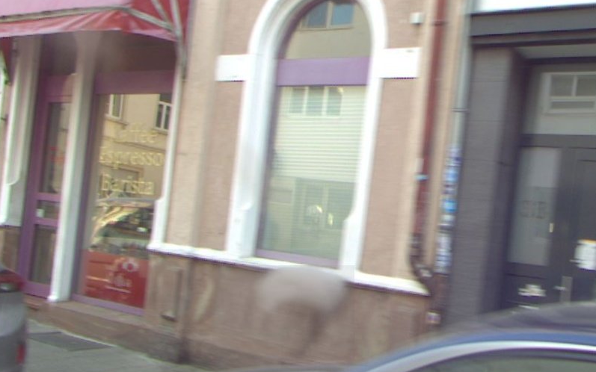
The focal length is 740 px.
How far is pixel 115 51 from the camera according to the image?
9.61m

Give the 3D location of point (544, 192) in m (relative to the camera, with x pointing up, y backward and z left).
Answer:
(-0.04, -5.62, -1.95)

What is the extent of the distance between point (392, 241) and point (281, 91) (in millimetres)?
2115

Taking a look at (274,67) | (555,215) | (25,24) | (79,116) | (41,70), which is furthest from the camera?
(41,70)

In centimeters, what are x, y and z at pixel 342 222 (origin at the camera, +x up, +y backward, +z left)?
(-33, -683, -42)

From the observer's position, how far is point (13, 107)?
10.0 meters

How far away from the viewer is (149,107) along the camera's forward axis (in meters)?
11.7

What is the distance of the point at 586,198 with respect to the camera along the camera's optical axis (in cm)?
533

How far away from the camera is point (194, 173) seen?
25.3 feet

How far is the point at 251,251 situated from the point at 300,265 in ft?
2.07

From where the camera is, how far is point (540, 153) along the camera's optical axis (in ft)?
18.6

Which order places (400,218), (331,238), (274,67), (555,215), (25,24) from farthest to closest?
(25,24)
(274,67)
(331,238)
(400,218)
(555,215)

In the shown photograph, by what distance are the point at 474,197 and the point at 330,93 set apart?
2038 millimetres

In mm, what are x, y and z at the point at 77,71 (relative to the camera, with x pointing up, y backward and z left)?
(1465, -10800, 2920)

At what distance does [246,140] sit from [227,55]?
893 mm

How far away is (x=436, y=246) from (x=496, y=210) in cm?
55

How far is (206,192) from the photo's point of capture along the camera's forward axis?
766 cm

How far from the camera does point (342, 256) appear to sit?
22.1ft

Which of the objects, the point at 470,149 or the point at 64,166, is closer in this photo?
the point at 470,149

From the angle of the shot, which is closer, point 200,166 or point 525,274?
point 525,274

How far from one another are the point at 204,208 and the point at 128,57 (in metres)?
4.54

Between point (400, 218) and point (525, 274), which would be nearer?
point (525, 274)

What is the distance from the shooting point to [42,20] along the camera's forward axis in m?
8.26
